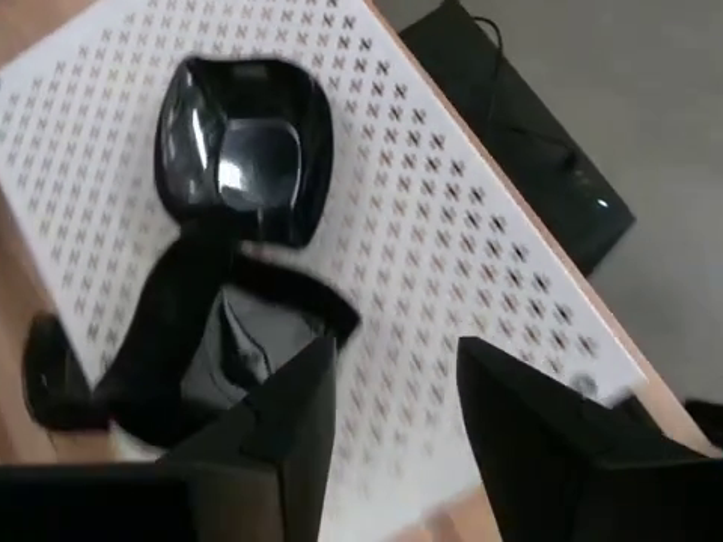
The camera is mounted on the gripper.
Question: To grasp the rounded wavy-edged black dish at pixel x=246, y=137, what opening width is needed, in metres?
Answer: 0.079 m.

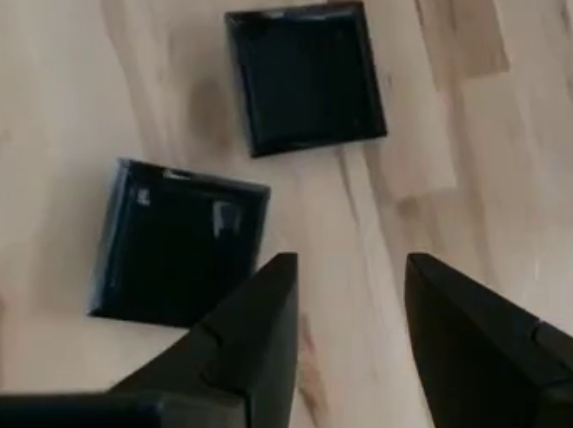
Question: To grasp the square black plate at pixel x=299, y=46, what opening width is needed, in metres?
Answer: 0.063 m.

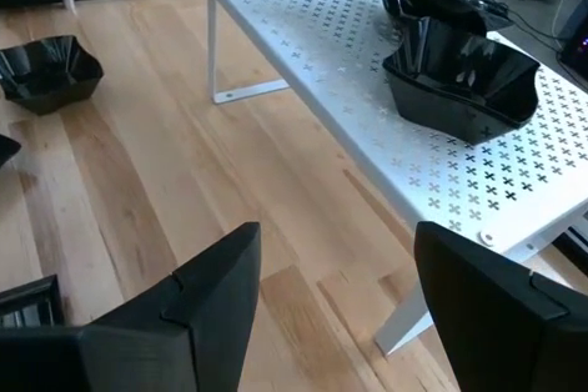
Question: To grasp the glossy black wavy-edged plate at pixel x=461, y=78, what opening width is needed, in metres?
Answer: 0.091 m.

